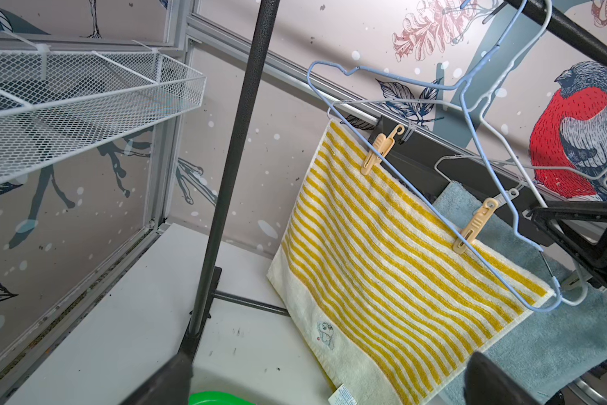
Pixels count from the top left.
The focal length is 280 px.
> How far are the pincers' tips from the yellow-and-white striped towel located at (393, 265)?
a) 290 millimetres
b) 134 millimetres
a) 290 millimetres
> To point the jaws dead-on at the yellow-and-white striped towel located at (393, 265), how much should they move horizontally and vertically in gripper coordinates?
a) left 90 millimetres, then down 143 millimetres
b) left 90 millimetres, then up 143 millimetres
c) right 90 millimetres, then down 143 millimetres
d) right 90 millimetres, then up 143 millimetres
c) right 90 millimetres, then down 143 millimetres
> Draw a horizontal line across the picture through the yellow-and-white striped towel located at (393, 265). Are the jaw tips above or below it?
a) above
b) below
b) below
